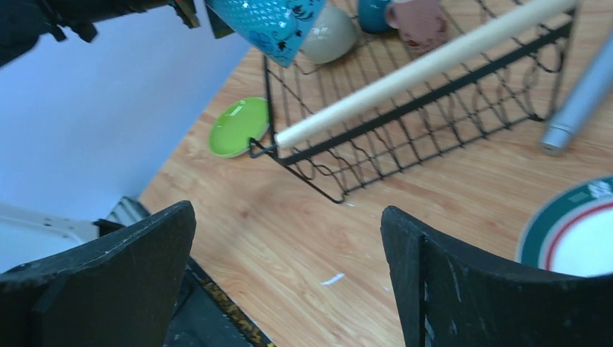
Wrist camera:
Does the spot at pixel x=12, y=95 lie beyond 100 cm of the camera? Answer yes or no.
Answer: No.
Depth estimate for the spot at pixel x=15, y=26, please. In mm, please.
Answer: 273 mm.
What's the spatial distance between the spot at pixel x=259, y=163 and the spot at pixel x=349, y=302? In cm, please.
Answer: 30.9 cm.
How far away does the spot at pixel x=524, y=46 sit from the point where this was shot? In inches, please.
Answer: 10.7 in.
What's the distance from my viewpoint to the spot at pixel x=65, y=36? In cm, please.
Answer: 29.7 cm.
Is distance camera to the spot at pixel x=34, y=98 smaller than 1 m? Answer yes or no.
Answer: Yes.
